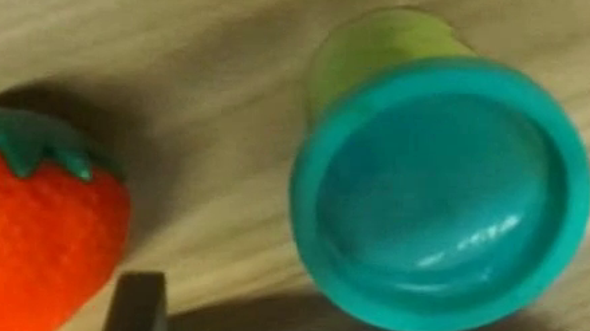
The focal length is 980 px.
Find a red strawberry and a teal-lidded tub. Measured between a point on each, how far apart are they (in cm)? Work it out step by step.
Red strawberry: at (8, 253), depth ≈ 18.4 cm
Teal-lidded tub: at (439, 193), depth ≈ 17.1 cm
Gap in the image plane ≈ 7.9 cm
Depth gap = 18.4 − 17.1 = 1.3 cm
Distance = √(gap in the image plane² + depth gap²) = √(7.9² + 1.3²) = 8.0 cm
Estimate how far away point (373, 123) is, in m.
0.165
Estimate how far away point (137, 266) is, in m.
0.234
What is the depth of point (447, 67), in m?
0.156
